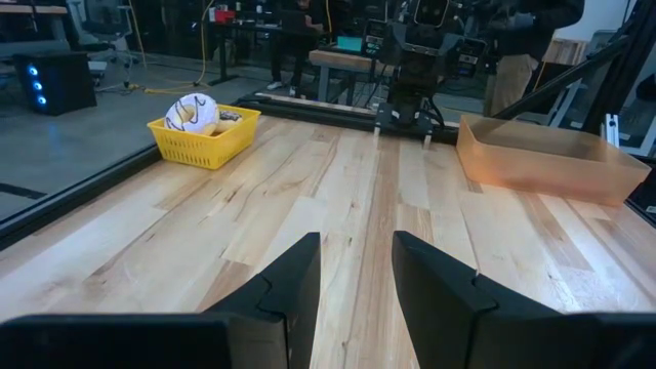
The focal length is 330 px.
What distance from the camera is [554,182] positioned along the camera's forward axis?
1.699ft

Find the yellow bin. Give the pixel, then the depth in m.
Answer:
(195, 149), 0.477 m

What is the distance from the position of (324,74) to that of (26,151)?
6.778ft

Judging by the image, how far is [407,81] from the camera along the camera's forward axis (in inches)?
25.89

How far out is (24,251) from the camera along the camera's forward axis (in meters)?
0.310

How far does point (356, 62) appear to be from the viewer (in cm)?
200.2

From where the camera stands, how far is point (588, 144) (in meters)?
0.630

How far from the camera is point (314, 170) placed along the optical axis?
0.530 meters

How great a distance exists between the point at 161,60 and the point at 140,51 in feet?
0.970

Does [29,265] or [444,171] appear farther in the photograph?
[444,171]

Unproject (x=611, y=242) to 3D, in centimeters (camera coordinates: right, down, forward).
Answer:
(36.3, 7.0, 42.3)

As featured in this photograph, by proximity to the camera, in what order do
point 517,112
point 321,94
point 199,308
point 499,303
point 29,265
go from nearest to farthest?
point 499,303 → point 199,308 → point 29,265 → point 517,112 → point 321,94

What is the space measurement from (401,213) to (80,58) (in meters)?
3.753

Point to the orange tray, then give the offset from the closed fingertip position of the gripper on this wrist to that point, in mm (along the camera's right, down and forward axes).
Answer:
(542,163), offset (317, -57, 397)

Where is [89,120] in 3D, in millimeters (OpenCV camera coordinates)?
(-2085, -585, 2851)

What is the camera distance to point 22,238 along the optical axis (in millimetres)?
325

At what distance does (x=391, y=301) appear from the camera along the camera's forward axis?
30.1 centimetres

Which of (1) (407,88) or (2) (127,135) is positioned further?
(2) (127,135)

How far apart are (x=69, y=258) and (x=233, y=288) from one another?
0.524 feet
